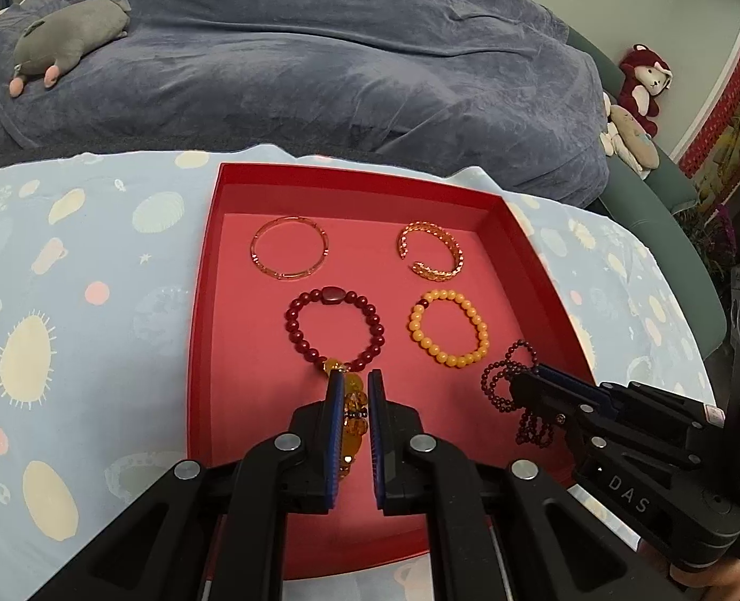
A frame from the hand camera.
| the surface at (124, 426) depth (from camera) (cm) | 13 |
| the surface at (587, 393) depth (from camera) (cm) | 14 |
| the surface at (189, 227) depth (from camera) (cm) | 22 |
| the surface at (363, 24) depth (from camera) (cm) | 78 |
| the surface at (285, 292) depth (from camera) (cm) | 21 |
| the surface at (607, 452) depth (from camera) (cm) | 9 |
